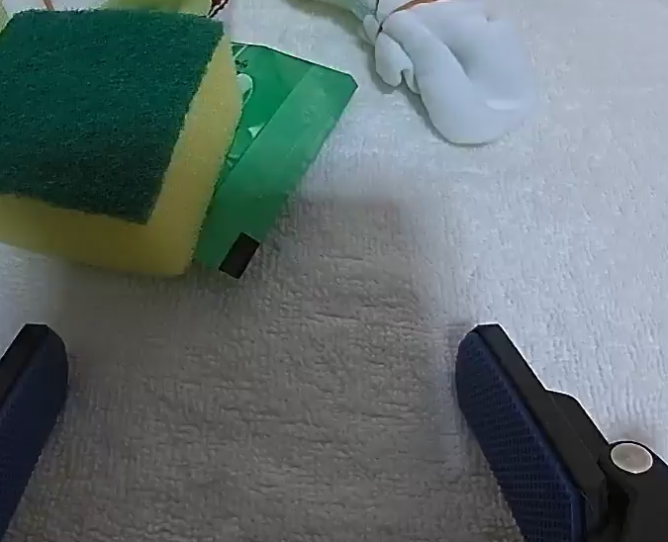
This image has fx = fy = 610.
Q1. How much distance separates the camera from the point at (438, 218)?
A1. 14.7 centimetres

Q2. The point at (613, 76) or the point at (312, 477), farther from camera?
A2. the point at (613, 76)

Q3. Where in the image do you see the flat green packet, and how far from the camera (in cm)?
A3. (281, 127), 14.0 centimetres

